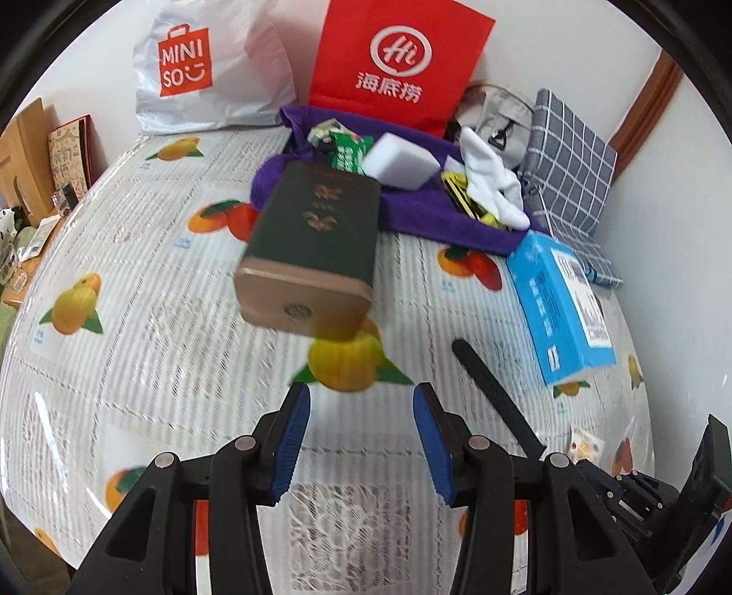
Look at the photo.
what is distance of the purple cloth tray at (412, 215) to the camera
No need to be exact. around 25cm
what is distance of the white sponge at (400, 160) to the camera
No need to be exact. around 25cm
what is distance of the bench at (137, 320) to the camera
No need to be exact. around 16cm
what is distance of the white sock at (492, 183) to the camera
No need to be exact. around 27cm
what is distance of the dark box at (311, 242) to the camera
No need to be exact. around 16cm
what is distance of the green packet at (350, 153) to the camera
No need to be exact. around 28cm
